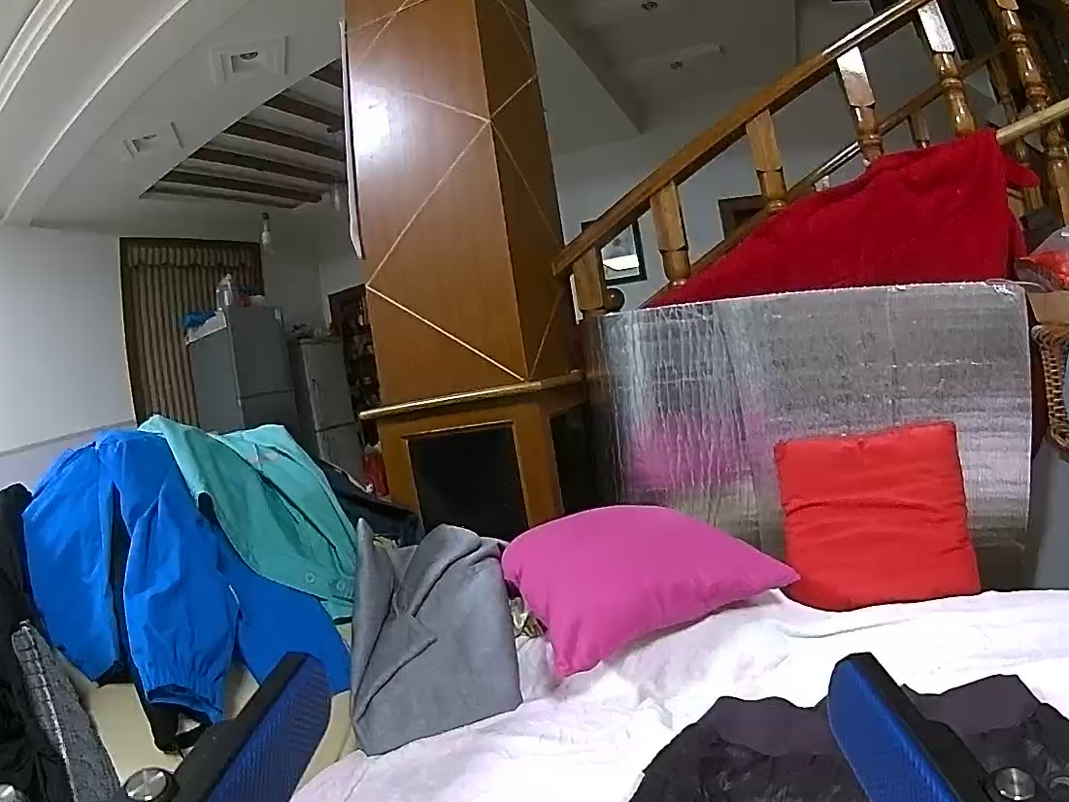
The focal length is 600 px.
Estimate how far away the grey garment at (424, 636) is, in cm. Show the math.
Actual span ≈ 26.1 cm
Endpoints: (352, 636), (513, 636)
Span in the image = 513 - 352 = 161 px
Distance from the camera = focal length * actual span / span in the image = 600 * 26.1 / 161 = 97.3 cm
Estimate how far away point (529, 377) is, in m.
1.221
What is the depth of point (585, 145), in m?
4.298
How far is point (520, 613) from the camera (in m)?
0.989
